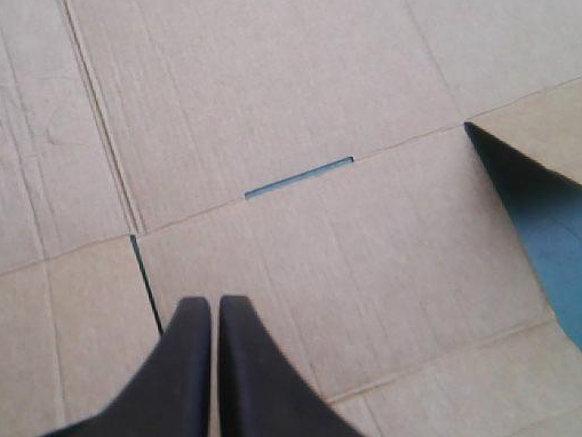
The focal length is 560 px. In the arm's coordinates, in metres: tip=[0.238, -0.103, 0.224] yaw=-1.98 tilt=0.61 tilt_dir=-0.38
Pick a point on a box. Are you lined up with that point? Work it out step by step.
Box: at (252, 80)
Going straight down, the gripper lands at: (224, 335)
Gap right in the image ≈ 0.018 m
Gap up in the image ≈ 0.122 m
Image right, in the arm's axes = (cos(yaw), sin(yaw)) = (cos(-1.98), sin(-1.98)) = (-0.398, -0.917)
Image up, in the arm's axes = (-sin(yaw), cos(yaw)) = (0.917, -0.398)
Move = gap right × image right + gap up × image up = 0.018 × (-0.398, -0.917) + 0.122 × (0.917, -0.398) = (0.105, -0.065) m
New position = tip + move = (0.238, -0.103) + (0.105, -0.065) = (0.343, -0.168) m
Distance to move = √(0.105² + (-0.065)²) = 0.123 m
Lined up (within 0.02 m)? 0.123 ≥ 0.02, so no
